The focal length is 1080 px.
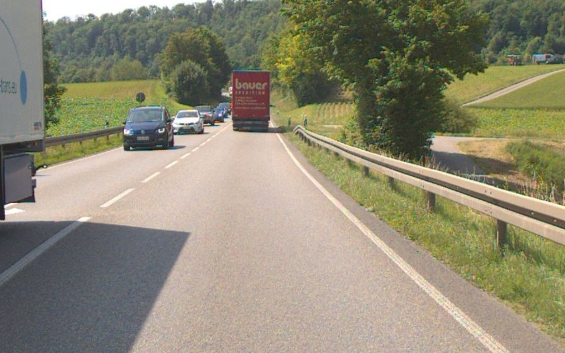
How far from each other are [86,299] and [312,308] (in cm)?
185

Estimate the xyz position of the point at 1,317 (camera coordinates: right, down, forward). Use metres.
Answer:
(-2.07, 0.99, 7.98)

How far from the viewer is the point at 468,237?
12388 mm

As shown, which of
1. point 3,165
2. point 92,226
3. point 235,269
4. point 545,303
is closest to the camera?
point 545,303

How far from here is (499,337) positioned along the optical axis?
758 centimetres

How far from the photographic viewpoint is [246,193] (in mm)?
20065

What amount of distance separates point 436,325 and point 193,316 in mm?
1805

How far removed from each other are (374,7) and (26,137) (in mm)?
32102

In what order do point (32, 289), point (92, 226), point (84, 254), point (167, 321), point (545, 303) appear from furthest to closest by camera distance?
1. point (92, 226)
2. point (84, 254)
3. point (32, 289)
4. point (545, 303)
5. point (167, 321)

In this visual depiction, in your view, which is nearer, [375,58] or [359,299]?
[359,299]

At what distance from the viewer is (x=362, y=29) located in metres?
45.3

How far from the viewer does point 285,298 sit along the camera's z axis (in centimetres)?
893

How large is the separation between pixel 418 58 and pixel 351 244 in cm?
3205

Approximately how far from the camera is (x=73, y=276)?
9916 millimetres

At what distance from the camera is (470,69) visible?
4572 cm

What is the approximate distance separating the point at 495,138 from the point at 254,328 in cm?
7190

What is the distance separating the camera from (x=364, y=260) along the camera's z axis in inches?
446

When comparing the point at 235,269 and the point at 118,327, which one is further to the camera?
the point at 235,269

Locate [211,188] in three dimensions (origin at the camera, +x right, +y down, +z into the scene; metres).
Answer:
(-1.42, 0.23, 21.37)

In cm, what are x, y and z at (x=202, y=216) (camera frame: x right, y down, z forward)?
(-116, 55, 1568)

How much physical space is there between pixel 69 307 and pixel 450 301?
3.06 metres

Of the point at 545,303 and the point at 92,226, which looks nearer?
the point at 545,303

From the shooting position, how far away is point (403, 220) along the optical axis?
49.6 feet
